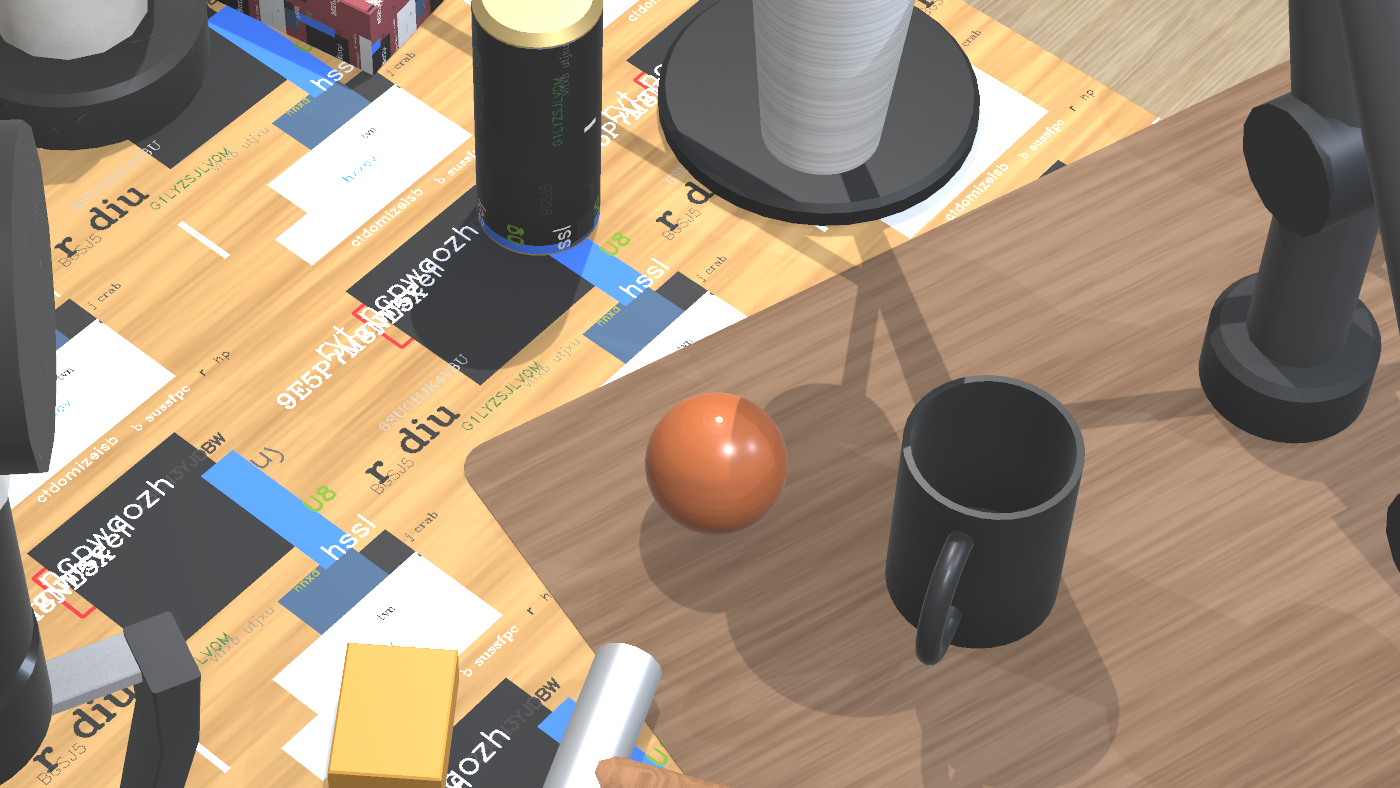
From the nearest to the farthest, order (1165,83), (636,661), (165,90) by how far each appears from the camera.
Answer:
(636,661) < (165,90) < (1165,83)

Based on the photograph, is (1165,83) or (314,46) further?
(1165,83)

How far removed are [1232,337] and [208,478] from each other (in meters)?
0.420

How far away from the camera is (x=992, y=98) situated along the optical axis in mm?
1490

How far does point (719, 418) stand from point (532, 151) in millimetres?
150

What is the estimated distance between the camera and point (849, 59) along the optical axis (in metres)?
1.238

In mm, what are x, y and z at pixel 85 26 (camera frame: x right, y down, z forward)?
(-263, -157, 1426)

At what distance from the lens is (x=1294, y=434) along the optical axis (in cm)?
136.3

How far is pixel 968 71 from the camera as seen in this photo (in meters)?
1.481

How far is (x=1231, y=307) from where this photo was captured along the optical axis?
1372mm

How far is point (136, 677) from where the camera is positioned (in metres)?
0.995

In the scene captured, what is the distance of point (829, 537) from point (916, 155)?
0.201m

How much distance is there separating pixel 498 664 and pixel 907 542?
0.543 ft

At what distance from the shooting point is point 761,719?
1280 millimetres

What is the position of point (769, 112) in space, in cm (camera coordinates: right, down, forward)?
(2.7, -10.8, 128.2)

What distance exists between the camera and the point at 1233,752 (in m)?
1.278

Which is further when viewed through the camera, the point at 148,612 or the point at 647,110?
the point at 647,110
